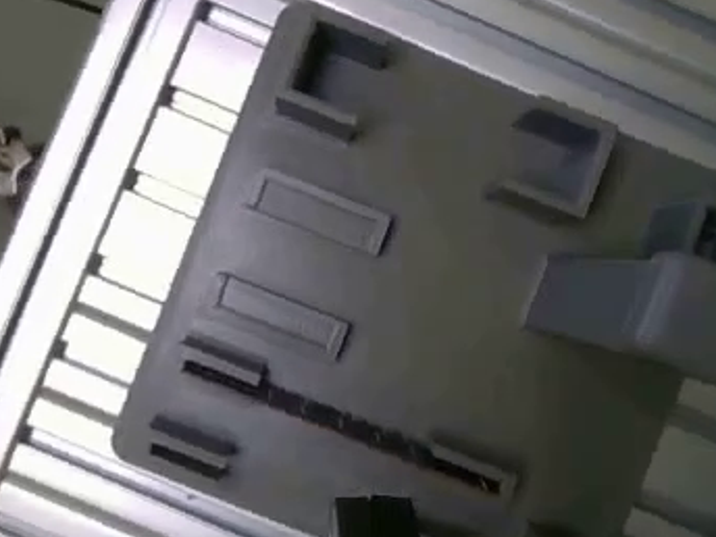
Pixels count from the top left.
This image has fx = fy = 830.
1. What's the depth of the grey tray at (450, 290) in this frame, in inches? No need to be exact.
14 in
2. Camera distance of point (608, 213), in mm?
355 mm
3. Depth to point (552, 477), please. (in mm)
353 mm
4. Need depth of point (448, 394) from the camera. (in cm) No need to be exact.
35 cm
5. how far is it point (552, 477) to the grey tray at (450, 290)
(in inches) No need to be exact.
4 in
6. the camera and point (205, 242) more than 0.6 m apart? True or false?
False
